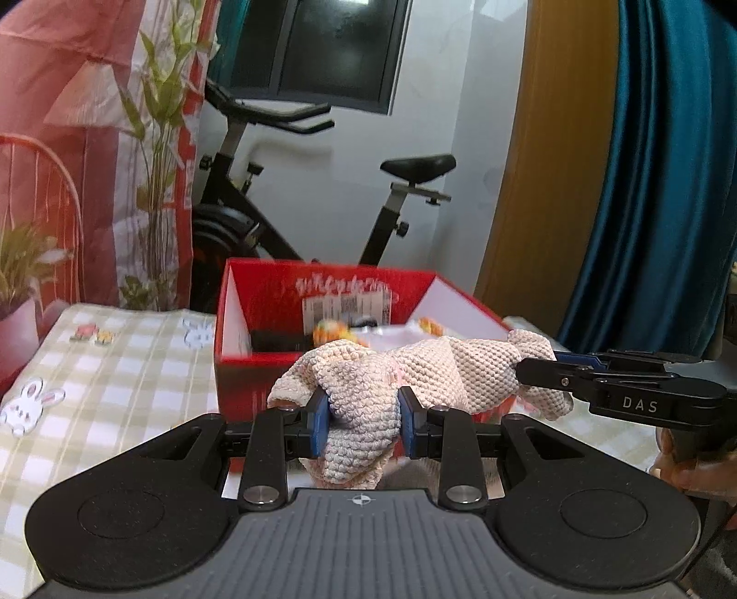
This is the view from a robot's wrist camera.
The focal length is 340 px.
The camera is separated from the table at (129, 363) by 375 millimetres.
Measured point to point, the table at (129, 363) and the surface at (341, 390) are 386 millimetres apart.
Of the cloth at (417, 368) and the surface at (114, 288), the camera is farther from the surface at (114, 288).
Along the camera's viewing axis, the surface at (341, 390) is 134 millimetres out.
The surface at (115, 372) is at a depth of 354 millimetres.
